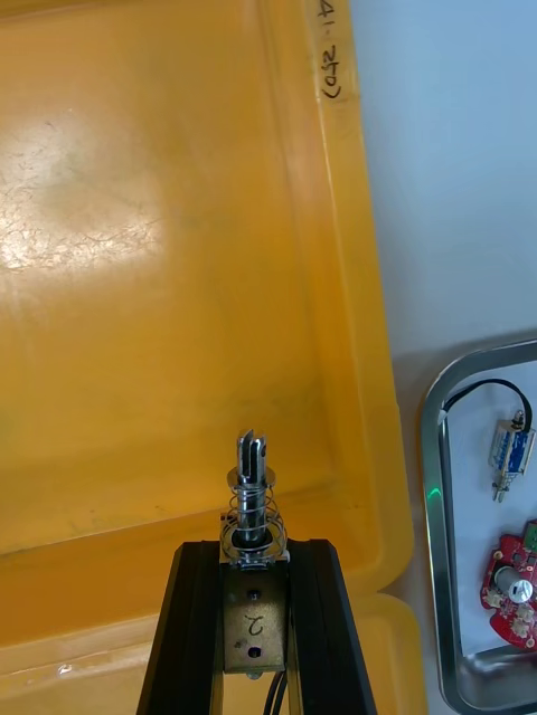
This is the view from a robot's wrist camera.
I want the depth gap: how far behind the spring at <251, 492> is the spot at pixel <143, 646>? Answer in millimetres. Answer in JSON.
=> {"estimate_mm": 113}
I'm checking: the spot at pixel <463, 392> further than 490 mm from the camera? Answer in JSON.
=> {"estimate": false}
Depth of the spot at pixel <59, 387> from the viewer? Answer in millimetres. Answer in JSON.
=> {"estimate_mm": 240}
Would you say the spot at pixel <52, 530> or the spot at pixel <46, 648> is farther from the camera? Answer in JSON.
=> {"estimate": "spot at pixel <52, 530>"}
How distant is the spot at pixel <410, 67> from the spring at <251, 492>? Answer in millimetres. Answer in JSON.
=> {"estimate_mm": 224}
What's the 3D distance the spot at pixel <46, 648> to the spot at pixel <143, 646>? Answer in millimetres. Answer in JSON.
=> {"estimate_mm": 45}
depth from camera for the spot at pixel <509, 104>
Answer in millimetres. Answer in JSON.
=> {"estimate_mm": 224}
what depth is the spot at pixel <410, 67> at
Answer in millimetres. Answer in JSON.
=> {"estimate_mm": 217}
